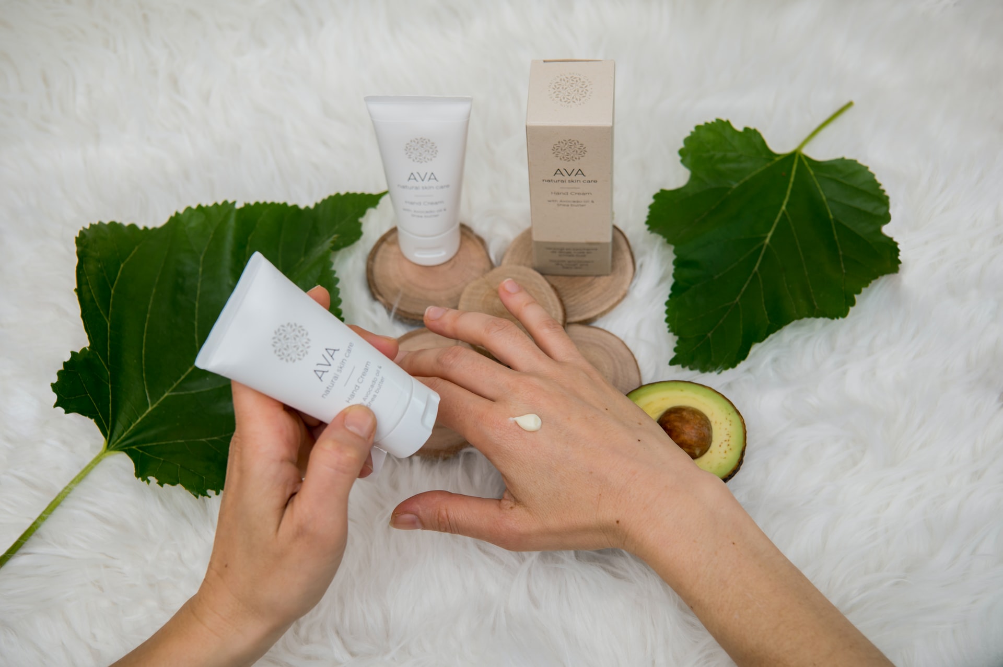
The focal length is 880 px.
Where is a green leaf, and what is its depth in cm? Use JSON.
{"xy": [178, 317], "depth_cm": 60.6}
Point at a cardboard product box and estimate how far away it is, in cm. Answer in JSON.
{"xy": [572, 164], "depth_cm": 56.4}
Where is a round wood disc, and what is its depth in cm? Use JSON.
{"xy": [583, 287], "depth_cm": 67.3}
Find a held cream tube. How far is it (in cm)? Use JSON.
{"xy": [313, 361], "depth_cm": 44.2}
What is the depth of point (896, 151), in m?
0.70
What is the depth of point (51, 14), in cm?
74.8
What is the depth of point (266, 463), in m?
0.46
